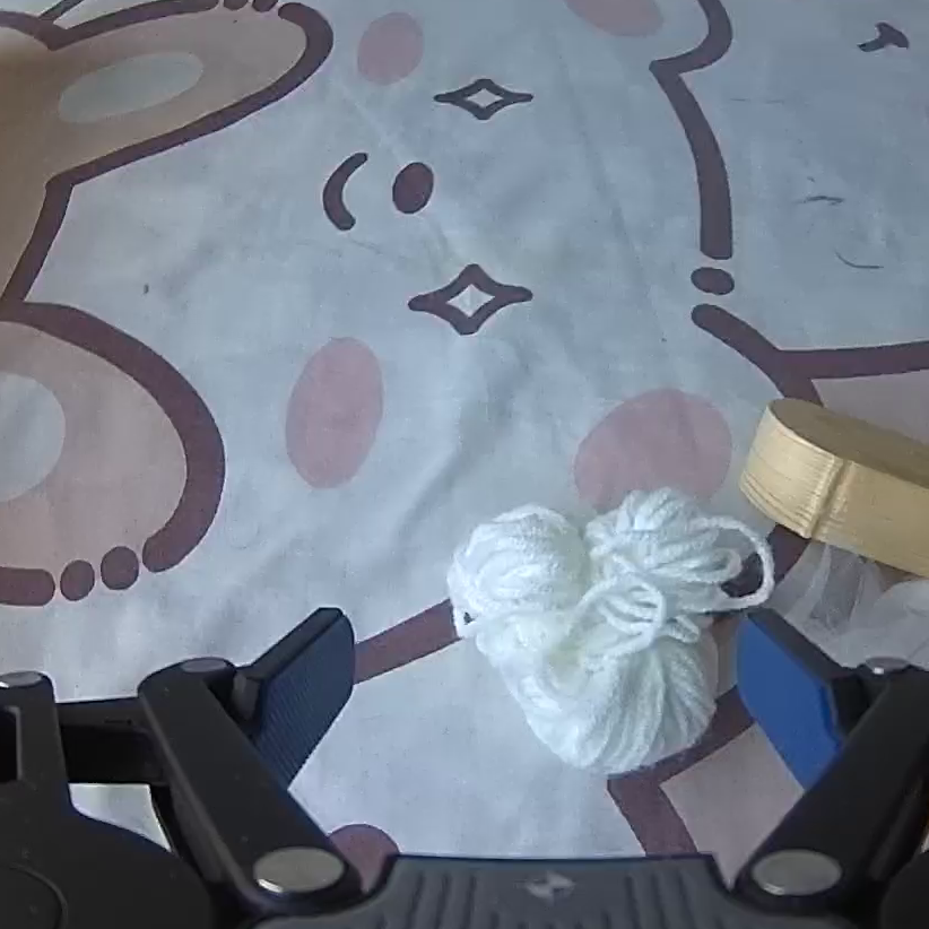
In the image, the oval wooden block @ (866, 489) is, relative to the white yarn ball, on the right.
To be in the horizontal centre of the wrist-camera image, the bear-print cloth @ (251, 260) would need to be nudged to the right.
the bear-print cloth @ (251, 260) is the destination; in depth from the camera, the white yarn ball goes farther
